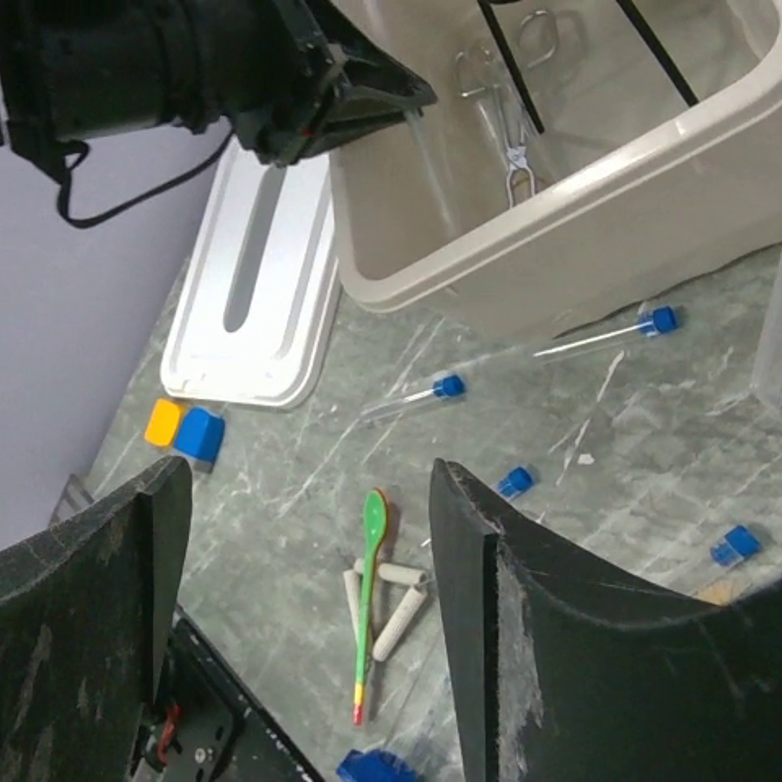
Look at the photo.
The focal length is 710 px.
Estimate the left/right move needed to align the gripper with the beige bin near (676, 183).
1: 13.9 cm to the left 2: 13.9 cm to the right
2
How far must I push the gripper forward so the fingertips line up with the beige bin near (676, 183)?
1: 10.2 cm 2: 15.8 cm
2
